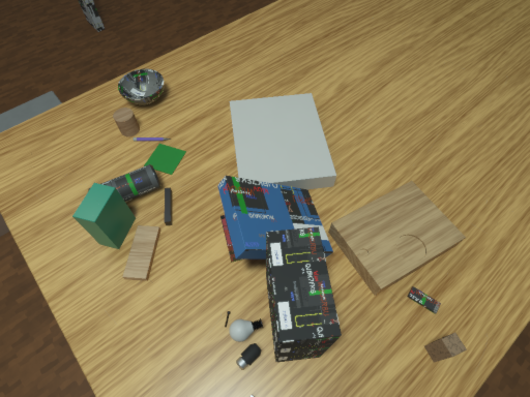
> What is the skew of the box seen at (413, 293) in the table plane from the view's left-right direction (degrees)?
36°
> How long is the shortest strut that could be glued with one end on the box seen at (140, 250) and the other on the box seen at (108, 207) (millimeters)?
18 mm
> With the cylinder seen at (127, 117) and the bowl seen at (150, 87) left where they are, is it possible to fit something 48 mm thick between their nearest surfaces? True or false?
false
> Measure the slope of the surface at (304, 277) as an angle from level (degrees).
0°
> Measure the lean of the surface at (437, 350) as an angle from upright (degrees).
0°
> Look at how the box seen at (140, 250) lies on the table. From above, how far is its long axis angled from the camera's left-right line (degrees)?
86°
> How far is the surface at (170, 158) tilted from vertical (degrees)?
90°
